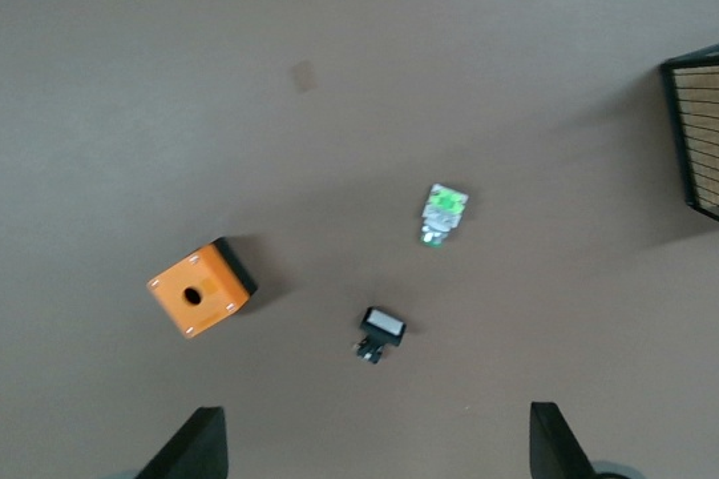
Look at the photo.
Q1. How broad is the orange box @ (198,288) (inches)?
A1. 3.6 inches.

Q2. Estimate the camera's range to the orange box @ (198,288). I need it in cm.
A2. 54.9 centimetres.

